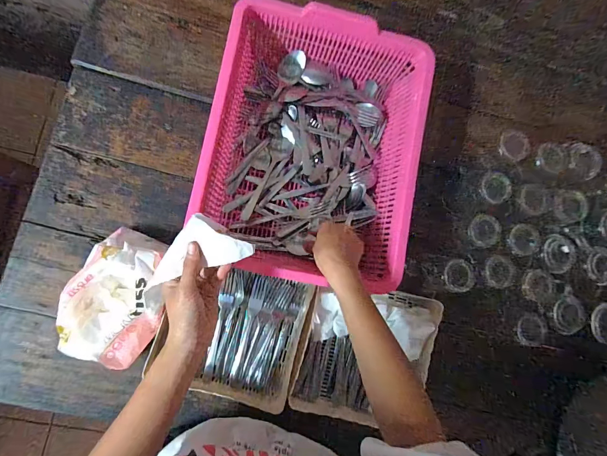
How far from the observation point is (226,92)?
18.04 inches

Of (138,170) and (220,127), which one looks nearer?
(220,127)

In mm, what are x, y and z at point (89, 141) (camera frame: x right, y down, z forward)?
(-366, -148, 535)

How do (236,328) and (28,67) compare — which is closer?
(236,328)

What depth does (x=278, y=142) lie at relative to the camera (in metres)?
0.55

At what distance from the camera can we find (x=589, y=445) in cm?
52.7

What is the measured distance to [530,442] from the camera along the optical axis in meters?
0.58

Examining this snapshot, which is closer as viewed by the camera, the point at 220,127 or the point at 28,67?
the point at 220,127

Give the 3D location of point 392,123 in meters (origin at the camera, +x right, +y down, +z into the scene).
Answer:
(0.150, -0.178, 0.571)

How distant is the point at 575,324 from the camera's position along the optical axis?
582 mm

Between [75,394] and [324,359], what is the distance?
15.72 inches

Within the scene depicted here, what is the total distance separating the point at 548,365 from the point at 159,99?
790mm

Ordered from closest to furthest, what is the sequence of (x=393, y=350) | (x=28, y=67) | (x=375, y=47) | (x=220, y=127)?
1. (x=393, y=350)
2. (x=220, y=127)
3. (x=375, y=47)
4. (x=28, y=67)

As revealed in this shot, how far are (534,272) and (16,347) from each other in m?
0.83

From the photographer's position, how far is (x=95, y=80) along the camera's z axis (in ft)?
1.79

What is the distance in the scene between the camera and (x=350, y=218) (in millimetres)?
549

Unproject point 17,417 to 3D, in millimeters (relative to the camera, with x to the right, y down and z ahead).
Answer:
(-953, 630, 1043)

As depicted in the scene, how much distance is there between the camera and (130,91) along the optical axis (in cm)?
55.4

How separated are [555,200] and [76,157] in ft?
2.65

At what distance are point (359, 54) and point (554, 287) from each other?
0.50 meters

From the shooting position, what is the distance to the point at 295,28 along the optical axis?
0.51 meters

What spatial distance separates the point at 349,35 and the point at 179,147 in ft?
1.09

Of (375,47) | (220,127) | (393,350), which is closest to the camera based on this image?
(393,350)
